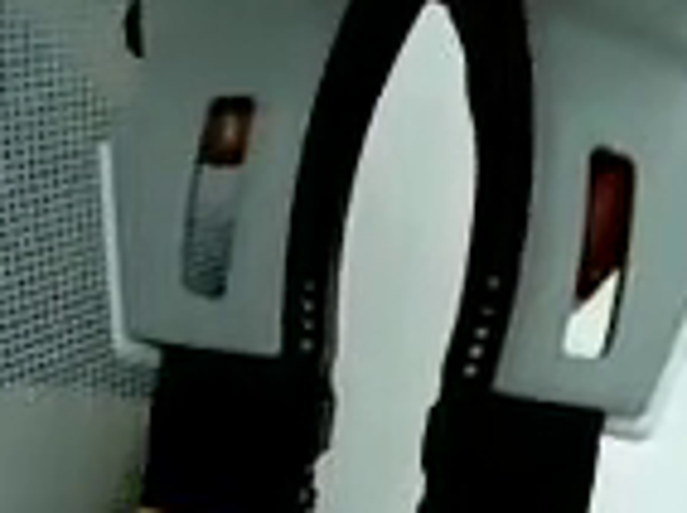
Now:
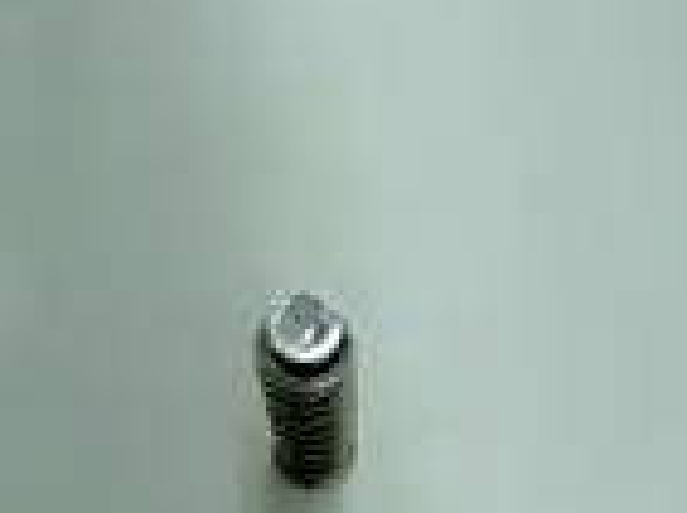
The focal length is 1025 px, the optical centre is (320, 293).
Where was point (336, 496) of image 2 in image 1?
out of view
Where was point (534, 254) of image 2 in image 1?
out of view
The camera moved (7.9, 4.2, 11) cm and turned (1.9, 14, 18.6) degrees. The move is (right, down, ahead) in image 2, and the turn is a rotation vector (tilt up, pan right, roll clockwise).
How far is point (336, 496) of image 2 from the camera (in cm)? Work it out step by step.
Match in image 1: out of view, so can't triangulate
Estimated depth ≈ 20.0 cm
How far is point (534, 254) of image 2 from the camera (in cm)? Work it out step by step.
Match in image 1: out of view, so can't triangulate
Estimated depth ≈ 22.4 cm
